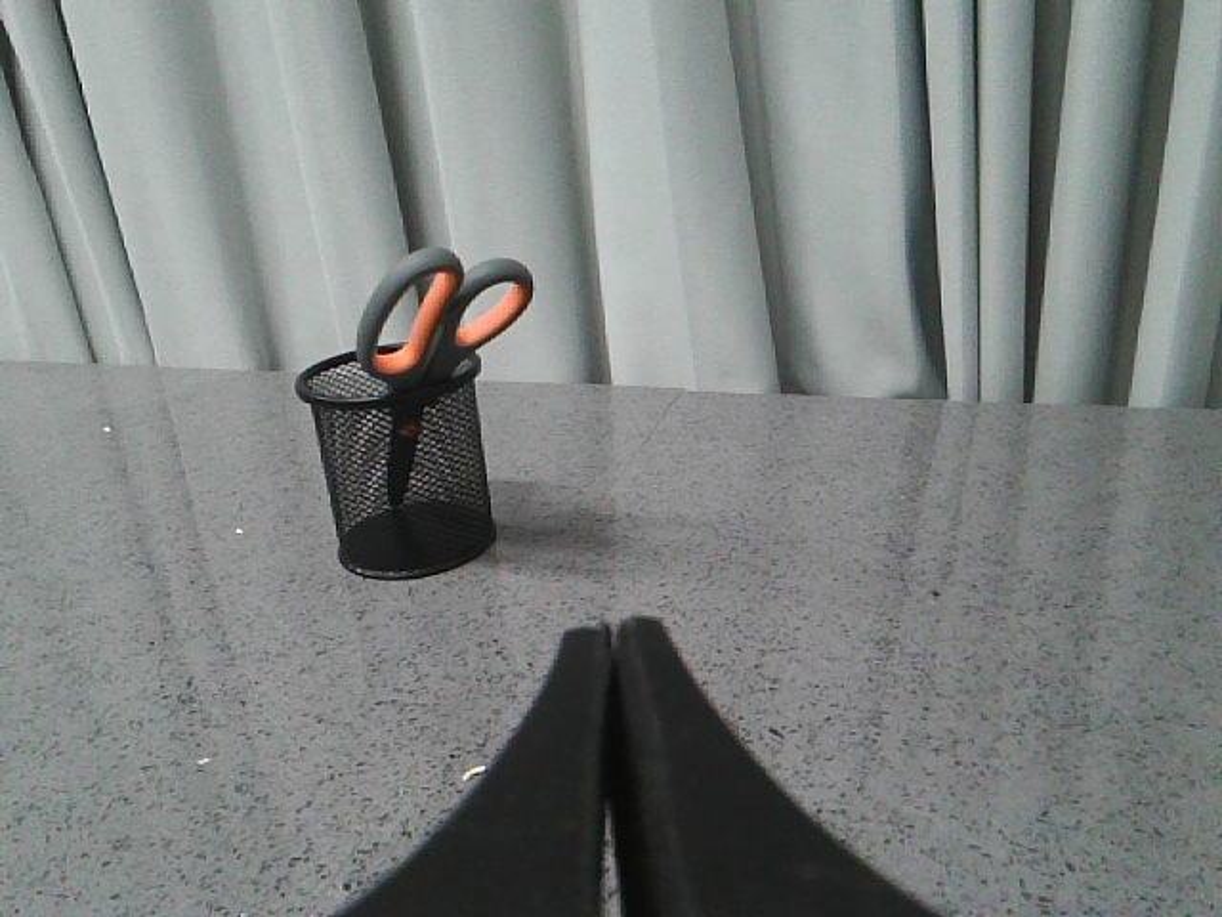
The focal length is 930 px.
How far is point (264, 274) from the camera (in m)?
0.806
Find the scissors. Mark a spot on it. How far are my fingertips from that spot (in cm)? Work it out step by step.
Where the fingertips would meet: pixel (623, 692), depth ≈ 11.7 cm
Scissors: pixel (443, 342), depth ≈ 41.6 cm
Ahead = object depth − fingertip depth = 41.6 − 11.7 = 29.9 cm
Right of the fingertips ≈ -7.8 cm
Down from the fingertips ≈ -7.4 cm
Distance = √(ahead² + right² + down²) = √(29.9² + (-7.8)² + (-7.4)²) = 31.8 cm
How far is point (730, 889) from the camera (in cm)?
6.2
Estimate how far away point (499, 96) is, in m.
0.656
